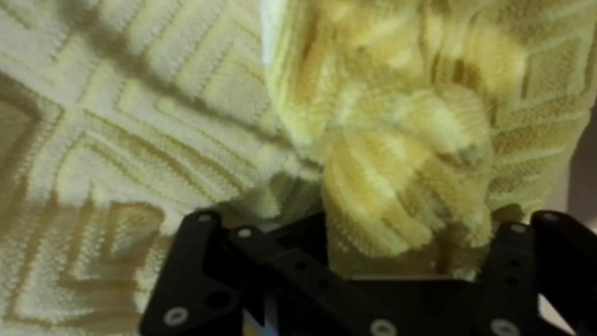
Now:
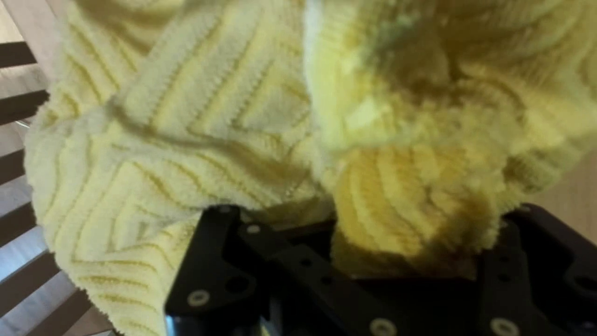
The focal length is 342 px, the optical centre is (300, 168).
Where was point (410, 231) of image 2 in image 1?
moved
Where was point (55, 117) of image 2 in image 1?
out of view
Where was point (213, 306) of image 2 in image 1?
on the gripper
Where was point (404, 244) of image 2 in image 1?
moved
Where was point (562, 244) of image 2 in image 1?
on the gripper
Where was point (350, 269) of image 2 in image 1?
on the gripper
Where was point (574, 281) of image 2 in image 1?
on the gripper
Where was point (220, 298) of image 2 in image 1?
on the gripper
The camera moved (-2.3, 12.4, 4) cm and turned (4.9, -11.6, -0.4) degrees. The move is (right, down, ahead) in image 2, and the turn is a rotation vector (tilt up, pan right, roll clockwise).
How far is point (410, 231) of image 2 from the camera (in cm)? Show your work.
Match in image 1: it moved, so can't triangulate
Estimated depth ≈ 9.7 cm
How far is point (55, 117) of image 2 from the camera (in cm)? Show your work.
Match in image 1: out of view, so can't triangulate
Estimated depth ≈ 12.9 cm
